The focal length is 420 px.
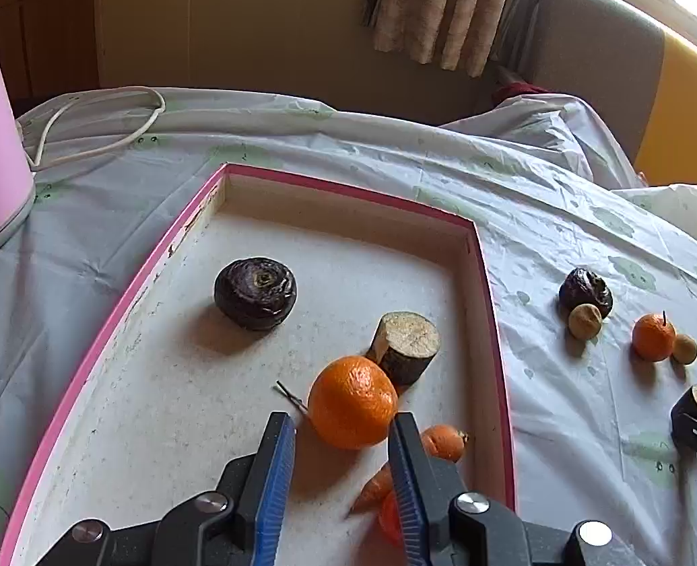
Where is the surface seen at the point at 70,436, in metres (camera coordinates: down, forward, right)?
(0.063, 0.137, -0.118)

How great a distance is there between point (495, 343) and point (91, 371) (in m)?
0.20

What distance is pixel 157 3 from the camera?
1104 millimetres

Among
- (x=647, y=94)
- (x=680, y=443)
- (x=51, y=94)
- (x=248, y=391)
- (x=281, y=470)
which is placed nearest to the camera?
(x=281, y=470)

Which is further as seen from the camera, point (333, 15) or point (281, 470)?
point (333, 15)

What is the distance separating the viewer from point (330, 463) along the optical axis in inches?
6.74

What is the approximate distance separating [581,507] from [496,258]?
20.1cm

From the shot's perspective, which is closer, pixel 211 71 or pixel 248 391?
pixel 248 391

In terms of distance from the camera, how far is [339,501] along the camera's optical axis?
159 millimetres

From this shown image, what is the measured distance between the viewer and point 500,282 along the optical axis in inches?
11.60

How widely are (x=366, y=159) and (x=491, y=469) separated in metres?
0.30

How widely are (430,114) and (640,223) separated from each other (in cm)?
91.9

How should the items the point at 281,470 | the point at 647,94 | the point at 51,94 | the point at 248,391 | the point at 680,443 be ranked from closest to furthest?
1. the point at 281,470
2. the point at 248,391
3. the point at 680,443
4. the point at 647,94
5. the point at 51,94

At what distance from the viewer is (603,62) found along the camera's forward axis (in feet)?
2.70

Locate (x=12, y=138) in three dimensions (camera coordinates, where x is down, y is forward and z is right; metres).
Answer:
(-0.121, 0.233, -0.264)

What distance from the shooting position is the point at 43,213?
0.884 ft

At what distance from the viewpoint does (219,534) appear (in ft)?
0.23

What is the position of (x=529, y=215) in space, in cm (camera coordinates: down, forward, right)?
(-6.9, 37.9, 17.9)

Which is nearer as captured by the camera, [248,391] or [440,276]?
[248,391]

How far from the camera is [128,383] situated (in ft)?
0.58

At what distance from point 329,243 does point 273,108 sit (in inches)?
8.21

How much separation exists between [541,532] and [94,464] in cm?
17.3

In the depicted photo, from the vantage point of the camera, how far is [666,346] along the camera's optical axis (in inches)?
9.81
